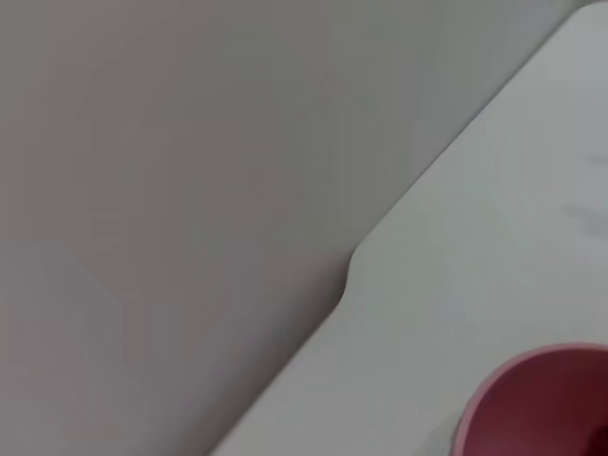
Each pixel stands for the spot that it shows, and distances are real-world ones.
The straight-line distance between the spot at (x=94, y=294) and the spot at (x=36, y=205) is 6.4 cm.
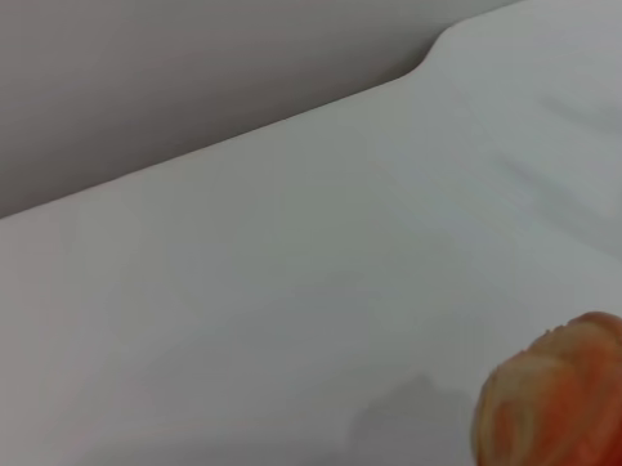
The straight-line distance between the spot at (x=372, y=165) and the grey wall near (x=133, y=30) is 12.5 cm.
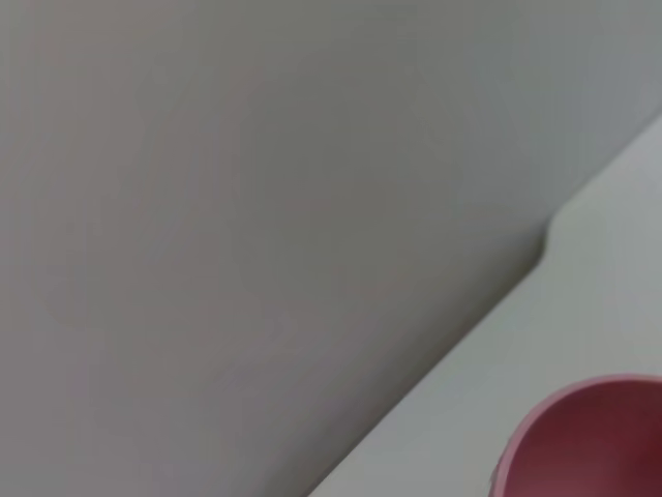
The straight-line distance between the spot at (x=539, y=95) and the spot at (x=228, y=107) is 24.3 cm.
